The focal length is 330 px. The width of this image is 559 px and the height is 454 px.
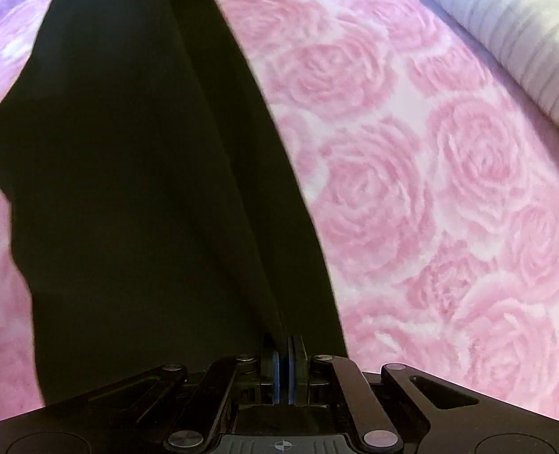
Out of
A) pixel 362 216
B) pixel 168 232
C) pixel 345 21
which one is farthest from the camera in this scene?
pixel 345 21

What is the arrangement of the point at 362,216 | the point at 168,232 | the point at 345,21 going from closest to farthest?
the point at 168,232 → the point at 362,216 → the point at 345,21

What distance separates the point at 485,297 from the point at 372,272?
0.107 metres

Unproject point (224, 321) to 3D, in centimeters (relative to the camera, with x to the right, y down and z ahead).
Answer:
(-3.0, 5.1, 17.2)

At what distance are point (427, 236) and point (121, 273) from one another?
219 mm

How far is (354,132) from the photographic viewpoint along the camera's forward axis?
26.3 centimetres

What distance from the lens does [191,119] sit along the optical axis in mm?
209

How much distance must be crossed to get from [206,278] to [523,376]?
28.0 centimetres

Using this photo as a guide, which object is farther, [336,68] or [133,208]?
[336,68]

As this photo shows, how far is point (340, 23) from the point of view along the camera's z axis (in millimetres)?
310

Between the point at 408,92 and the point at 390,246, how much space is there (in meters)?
0.158

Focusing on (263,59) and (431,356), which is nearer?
(431,356)

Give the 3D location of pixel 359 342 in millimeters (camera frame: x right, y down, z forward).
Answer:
(55, 78, 213)

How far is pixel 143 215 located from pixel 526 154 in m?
0.367

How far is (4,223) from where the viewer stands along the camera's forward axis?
19.9 centimetres

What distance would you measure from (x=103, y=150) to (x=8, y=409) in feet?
0.715

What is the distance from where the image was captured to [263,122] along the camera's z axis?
9.61 inches

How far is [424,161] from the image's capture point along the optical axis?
0.858 ft

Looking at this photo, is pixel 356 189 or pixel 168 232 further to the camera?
pixel 356 189

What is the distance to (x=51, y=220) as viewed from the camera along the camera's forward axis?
182mm

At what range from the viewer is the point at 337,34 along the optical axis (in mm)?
303

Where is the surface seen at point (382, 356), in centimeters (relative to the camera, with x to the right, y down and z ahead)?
(7.2, 8.9, 21.1)

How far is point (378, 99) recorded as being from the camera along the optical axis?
277mm
